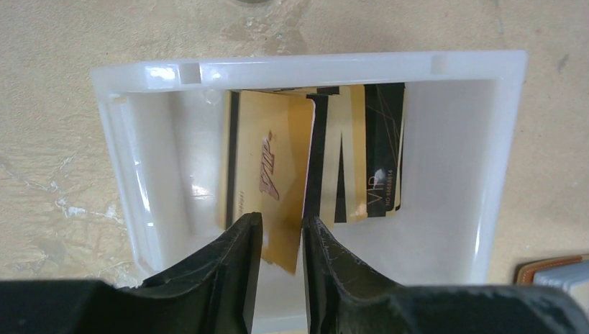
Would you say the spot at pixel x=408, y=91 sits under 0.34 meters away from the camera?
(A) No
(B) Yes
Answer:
(B) Yes
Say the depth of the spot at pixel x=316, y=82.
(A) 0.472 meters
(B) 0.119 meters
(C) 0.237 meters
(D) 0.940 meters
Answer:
(B) 0.119 meters
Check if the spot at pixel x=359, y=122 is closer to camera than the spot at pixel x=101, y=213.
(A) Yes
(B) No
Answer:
(A) Yes
